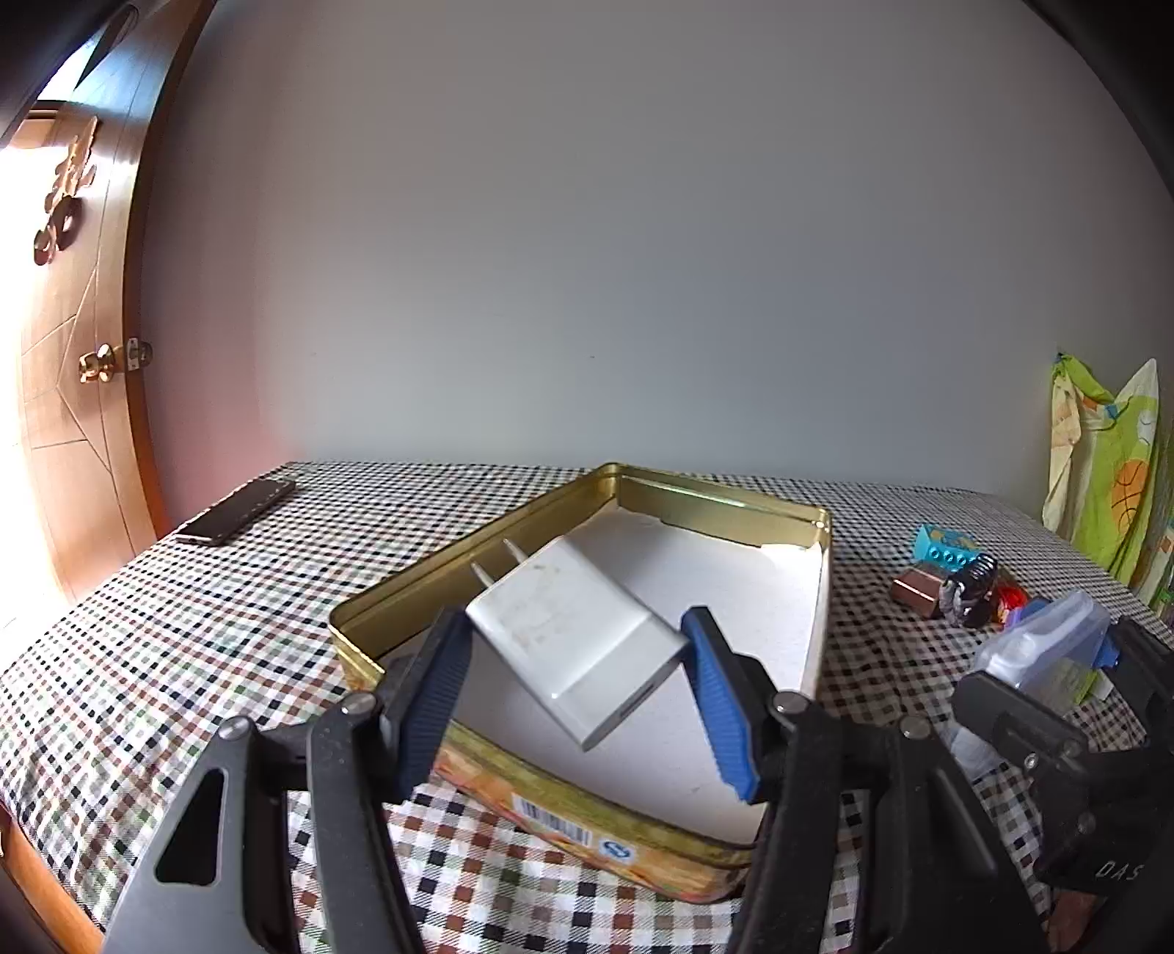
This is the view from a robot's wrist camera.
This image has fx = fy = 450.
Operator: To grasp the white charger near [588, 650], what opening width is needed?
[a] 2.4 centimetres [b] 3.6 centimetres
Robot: b
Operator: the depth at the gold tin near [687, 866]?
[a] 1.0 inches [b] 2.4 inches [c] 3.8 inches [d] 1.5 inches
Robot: c
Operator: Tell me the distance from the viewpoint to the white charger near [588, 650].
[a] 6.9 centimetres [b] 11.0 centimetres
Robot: b
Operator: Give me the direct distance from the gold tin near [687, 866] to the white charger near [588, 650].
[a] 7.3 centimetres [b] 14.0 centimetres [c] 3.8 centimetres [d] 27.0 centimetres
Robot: a
